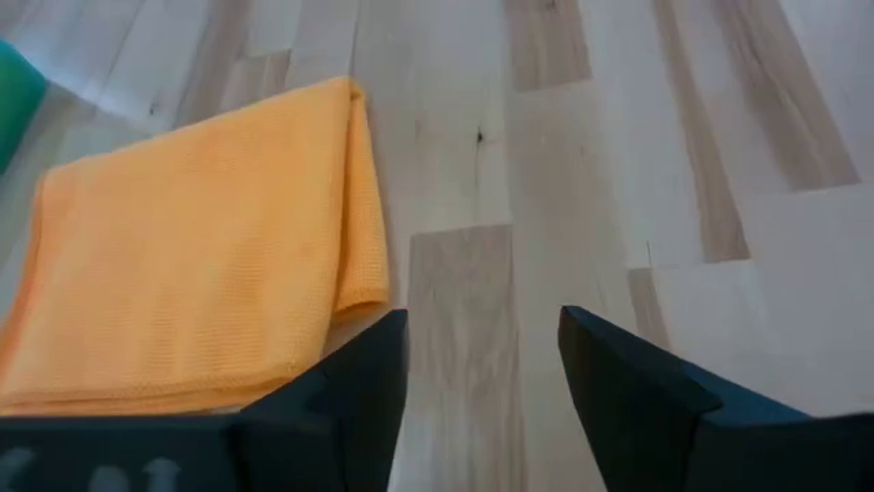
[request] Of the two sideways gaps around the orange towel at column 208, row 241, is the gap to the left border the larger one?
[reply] No
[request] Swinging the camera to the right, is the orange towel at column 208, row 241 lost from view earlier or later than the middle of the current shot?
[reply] Earlier
